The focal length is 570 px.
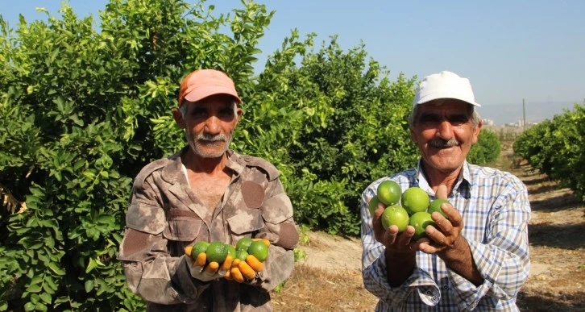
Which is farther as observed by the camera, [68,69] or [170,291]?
[68,69]

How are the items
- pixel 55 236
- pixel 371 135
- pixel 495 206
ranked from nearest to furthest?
1. pixel 495 206
2. pixel 55 236
3. pixel 371 135

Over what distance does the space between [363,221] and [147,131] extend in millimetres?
2662

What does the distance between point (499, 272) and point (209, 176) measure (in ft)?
4.53

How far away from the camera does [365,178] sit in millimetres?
12102

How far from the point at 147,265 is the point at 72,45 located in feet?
9.40

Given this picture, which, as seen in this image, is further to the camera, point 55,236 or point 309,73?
point 309,73

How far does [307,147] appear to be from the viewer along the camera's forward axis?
12.0 metres

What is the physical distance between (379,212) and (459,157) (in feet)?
1.50

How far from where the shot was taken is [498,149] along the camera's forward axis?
162 ft

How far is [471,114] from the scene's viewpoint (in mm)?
2377

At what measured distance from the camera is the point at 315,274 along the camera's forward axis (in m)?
8.60

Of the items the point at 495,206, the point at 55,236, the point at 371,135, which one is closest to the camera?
the point at 495,206

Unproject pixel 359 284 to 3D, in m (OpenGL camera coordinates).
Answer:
(1.05, -2.00, -8.80)

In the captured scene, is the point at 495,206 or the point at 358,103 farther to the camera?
the point at 358,103

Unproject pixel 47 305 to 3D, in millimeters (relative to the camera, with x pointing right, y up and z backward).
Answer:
(-1962, -1199, -4520)

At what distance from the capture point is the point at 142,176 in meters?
2.63

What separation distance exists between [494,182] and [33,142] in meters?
3.30

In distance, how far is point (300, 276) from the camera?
829cm

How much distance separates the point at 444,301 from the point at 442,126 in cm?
72

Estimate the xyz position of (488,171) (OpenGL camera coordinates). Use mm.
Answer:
(853, -67, -2457)

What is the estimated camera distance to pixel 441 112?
2350 millimetres

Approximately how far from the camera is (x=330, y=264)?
31.8ft
